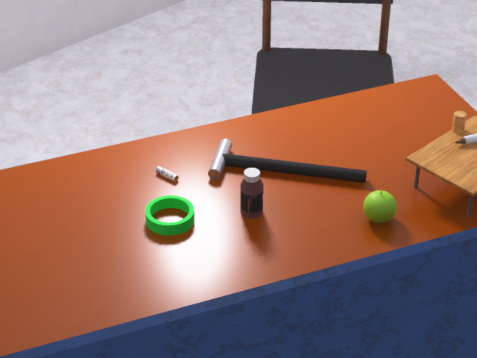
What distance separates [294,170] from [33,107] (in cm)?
217.9

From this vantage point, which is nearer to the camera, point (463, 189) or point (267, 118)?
point (463, 189)

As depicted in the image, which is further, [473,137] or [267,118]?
[267,118]

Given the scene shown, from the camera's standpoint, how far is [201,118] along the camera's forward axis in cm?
410.6

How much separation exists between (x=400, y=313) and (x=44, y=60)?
10.120 feet

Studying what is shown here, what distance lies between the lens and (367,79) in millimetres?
3443

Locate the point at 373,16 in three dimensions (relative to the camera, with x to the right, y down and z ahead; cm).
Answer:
(58.6, -71.0, 476.4)

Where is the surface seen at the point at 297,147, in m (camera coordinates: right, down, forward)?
(0.123, -0.066, 2.294)

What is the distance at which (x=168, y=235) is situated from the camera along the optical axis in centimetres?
205.8

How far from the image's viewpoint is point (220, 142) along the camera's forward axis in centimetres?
226.4

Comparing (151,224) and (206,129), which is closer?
(151,224)

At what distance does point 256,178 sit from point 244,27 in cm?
270.8

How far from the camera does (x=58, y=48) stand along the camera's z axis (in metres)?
4.52

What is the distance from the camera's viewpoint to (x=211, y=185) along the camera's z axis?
218.6cm

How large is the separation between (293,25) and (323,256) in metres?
2.80

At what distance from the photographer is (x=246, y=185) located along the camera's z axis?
2.06 m

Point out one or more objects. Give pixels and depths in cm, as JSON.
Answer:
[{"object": "cylinder", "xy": [459, 121], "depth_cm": 218.2}]

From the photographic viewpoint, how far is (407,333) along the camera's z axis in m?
1.67
